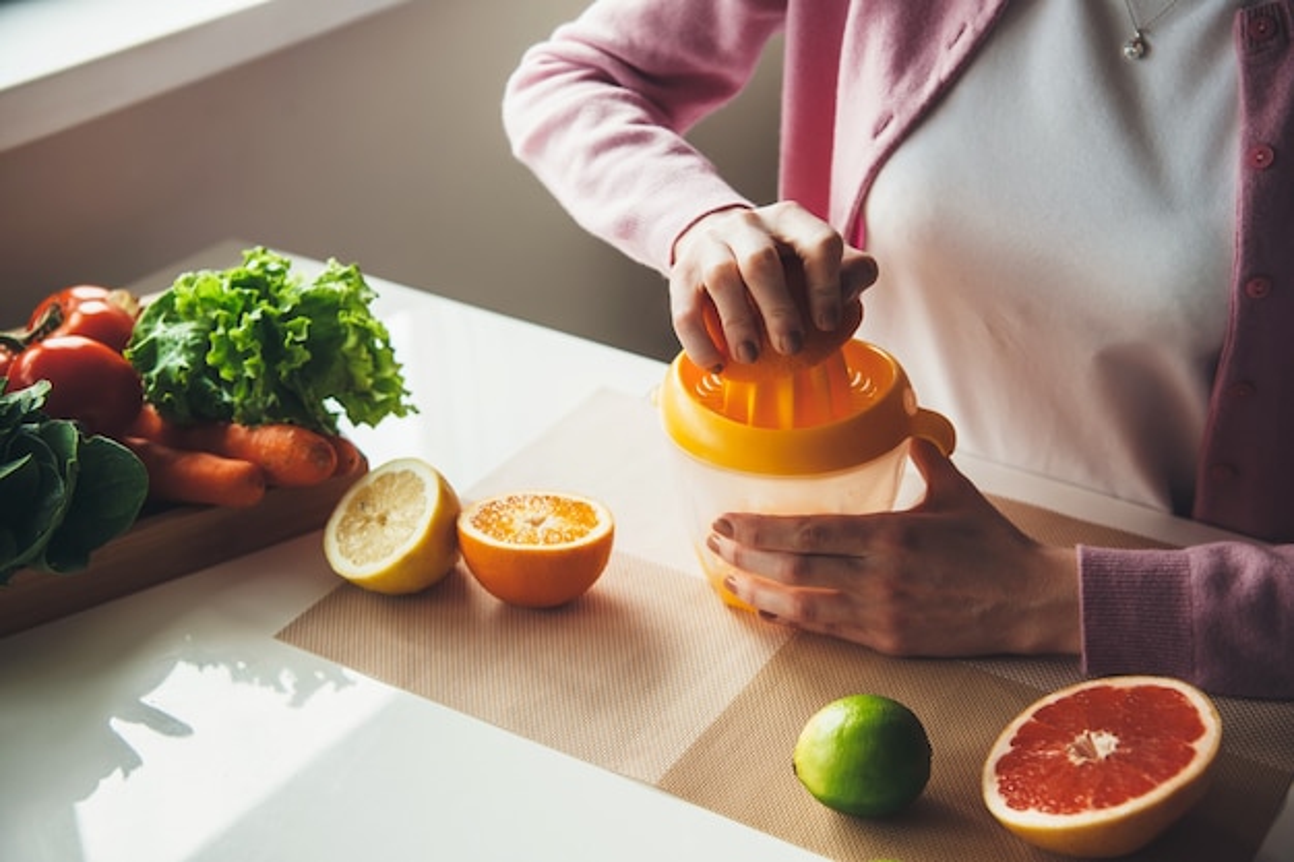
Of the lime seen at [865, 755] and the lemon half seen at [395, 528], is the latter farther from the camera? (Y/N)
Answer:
Y
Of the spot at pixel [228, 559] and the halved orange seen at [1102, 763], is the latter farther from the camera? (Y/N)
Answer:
N
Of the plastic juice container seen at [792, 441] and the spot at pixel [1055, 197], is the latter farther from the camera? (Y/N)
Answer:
Y
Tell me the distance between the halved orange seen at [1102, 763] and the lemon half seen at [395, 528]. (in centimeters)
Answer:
40.8
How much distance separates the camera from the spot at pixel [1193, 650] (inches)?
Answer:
44.3
